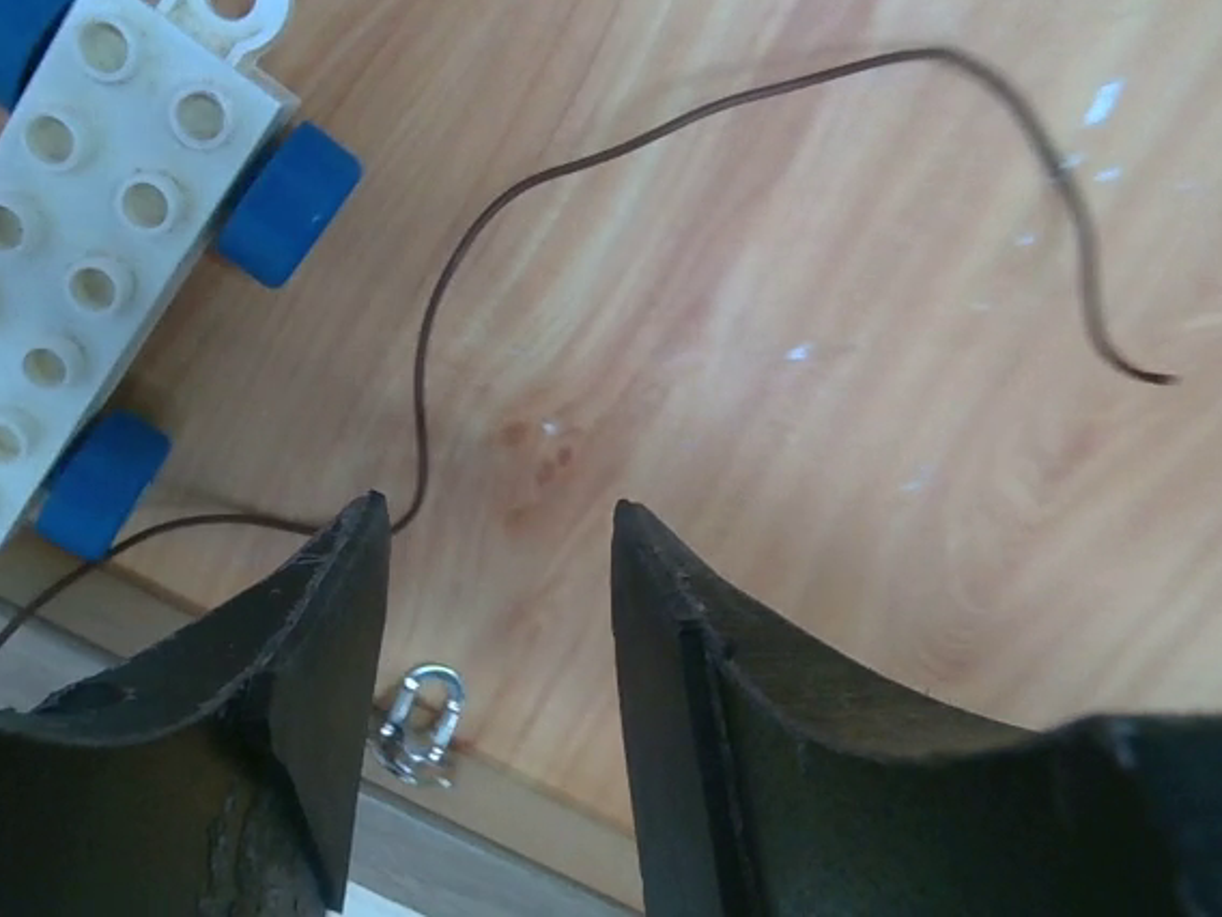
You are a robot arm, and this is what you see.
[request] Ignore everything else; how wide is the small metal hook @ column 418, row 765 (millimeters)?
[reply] 16 mm
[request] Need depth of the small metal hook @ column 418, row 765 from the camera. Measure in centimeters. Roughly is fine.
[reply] The camera is 20 cm from the small metal hook @ column 418, row 765.
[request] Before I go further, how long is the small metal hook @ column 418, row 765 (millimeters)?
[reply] close to 24 mm
